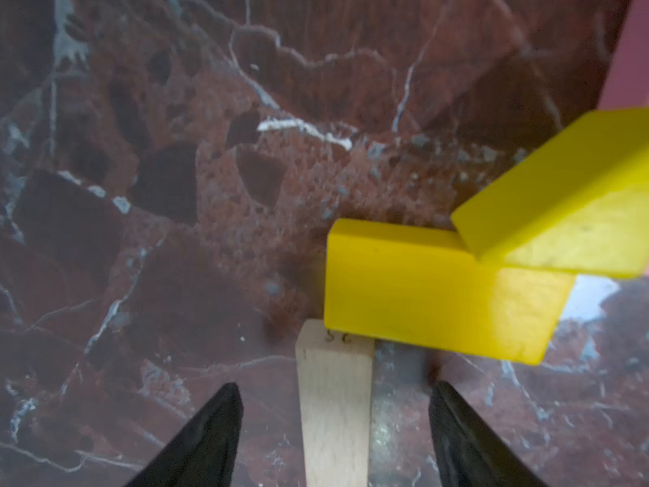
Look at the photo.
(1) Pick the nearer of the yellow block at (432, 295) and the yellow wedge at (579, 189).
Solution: It looks like the yellow wedge is nearer.
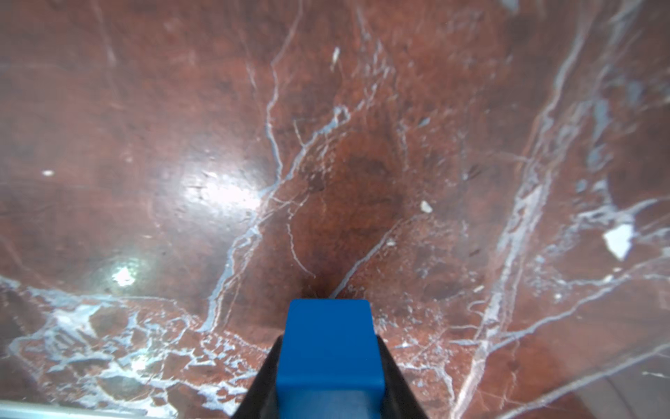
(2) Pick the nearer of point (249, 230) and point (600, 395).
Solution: It looks like point (249, 230) is nearer.
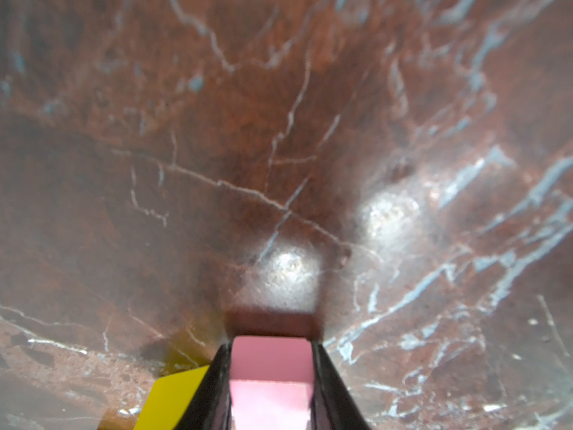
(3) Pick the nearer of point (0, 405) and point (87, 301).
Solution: It looks like point (87, 301) is nearer.
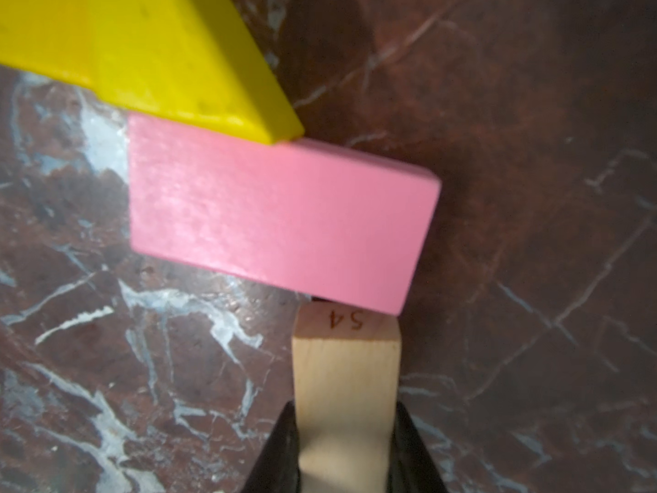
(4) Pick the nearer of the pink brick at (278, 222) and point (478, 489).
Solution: It looks like the pink brick at (278, 222) is nearer.
